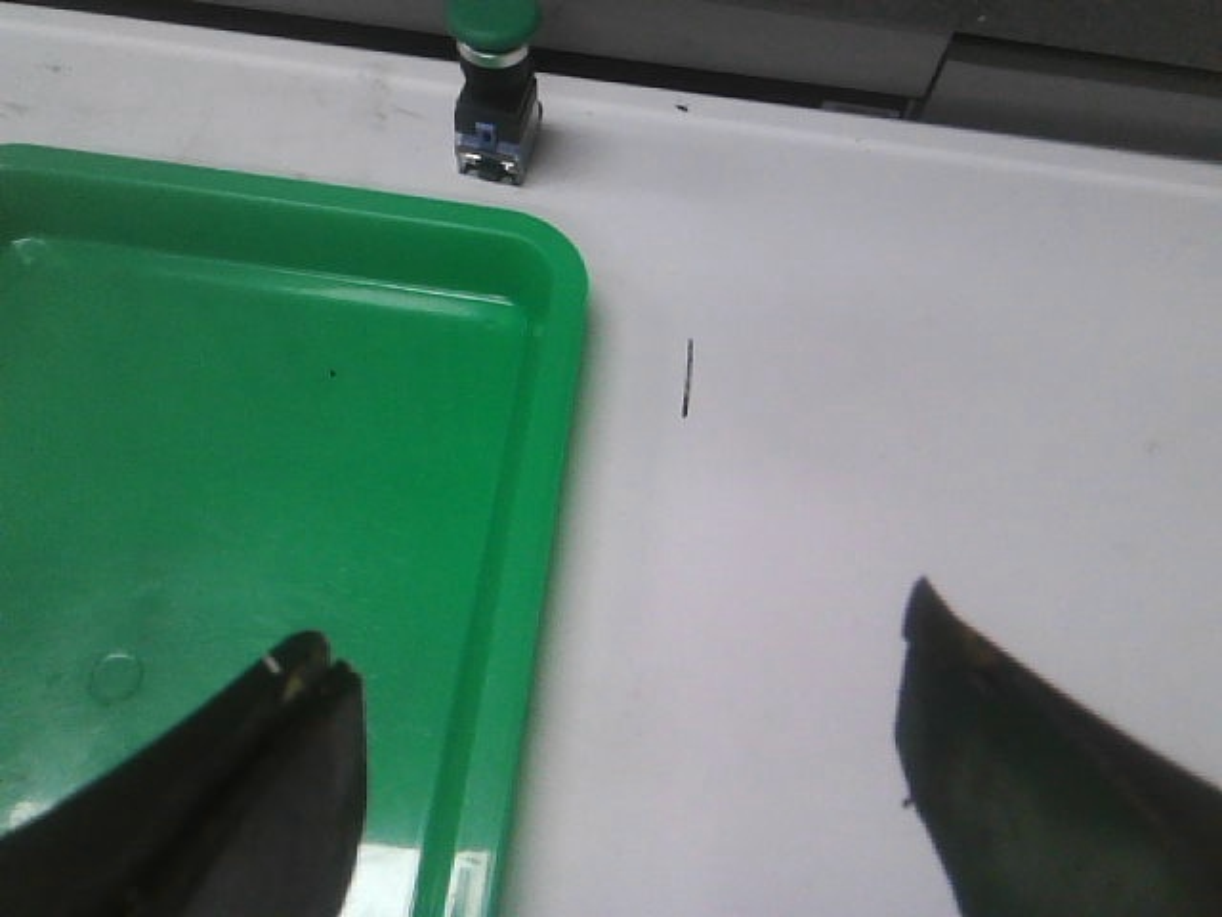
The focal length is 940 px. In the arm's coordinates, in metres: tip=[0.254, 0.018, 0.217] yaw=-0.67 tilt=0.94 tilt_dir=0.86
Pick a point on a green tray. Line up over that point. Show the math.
Green tray: at (287, 396)
Spot straight below the gripper: (596, 905)
Error right in the image ≈ -0.117 m
Error up in the image ≈ 0.172 m
Image right, in the arm's axes = (cos(yaw), sin(yaw)) = (cos(-0.67), sin(-0.67)) = (0.784, -0.621)
Image up, in the arm's axes = (-sin(yaw), cos(yaw)) = (0.621, 0.784)
Move = error right × image right + error up × image up = -0.117 × (0.784, -0.621) + 0.172 × (0.621, 0.784) = (0.015, 0.208) m
Target = tip + move = (0.254, 0.018) + (0.015, 0.208) = (0.269, 0.226) m
Length of the move = √(0.015² + 0.208²) = 0.209 m
Lined up before moving (within 0.02 m)? 0.209 ≥ 0.02, so no
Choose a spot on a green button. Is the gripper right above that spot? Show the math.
Green button: at (493, 33)
Spot straight below the gripper: (596, 905)
Error right in the image ≈ -0.041 m
Error up in the image ≈ 0.293 m
Image right, in the arm's axes = (cos(yaw), sin(yaw)) = (cos(-0.67), sin(-0.67)) = (0.784, -0.621)
Image up, in the arm's axes = (-sin(yaw), cos(yaw)) = (0.621, 0.784)
Move = error right × image right + error up × image up = -0.041 × (0.784, -0.621) + 0.293 × (0.621, 0.784) = (0.150, 0.255) m
Target = tip + move = (0.254, 0.018) + (0.150, 0.255) = (0.404, 0.273) m
Length of the move = √(0.150² + 0.255²) = 0.296 m
Lined up (within 0.02 m)? 0.296 ≥ 0.02, so no
